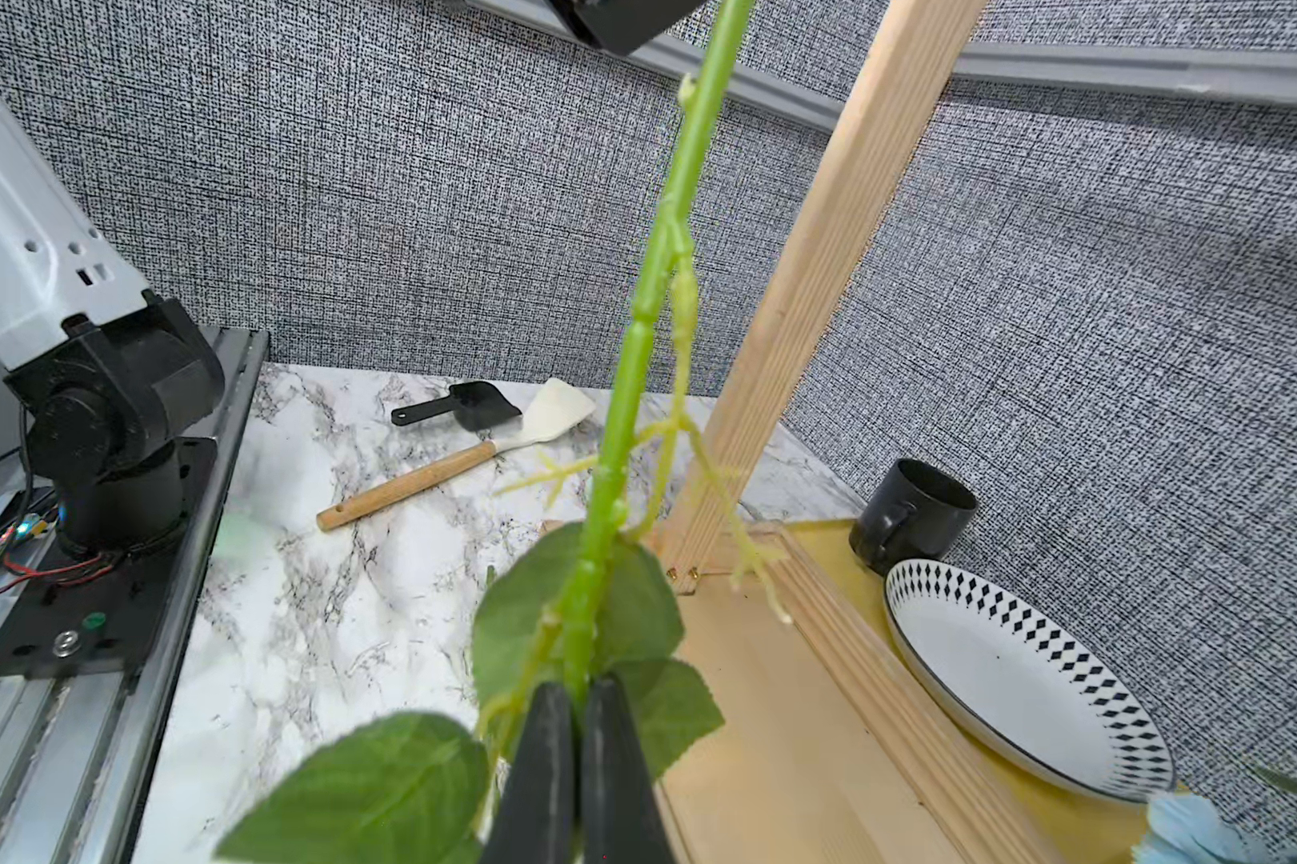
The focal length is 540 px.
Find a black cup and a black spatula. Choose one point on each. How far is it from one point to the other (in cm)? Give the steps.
Black cup: at (922, 506), depth: about 51.7 cm
Black spatula: at (479, 406), depth: about 59.9 cm
Offset across the image: about 45.0 cm
Depth offset = 59.9 - 51.7 = 8.2 cm
Distance = sqrt(offset across the image^2 + depth offset^2) = sqrt(45.0^2 + 8.2^2) = 45.7 cm
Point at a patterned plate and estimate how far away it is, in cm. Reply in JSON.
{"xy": [1013, 676], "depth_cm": 47.3}
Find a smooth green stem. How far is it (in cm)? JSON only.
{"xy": [586, 586], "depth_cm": 9.7}
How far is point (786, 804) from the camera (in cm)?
33.4
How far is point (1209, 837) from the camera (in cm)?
21.8
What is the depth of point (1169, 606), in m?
0.47
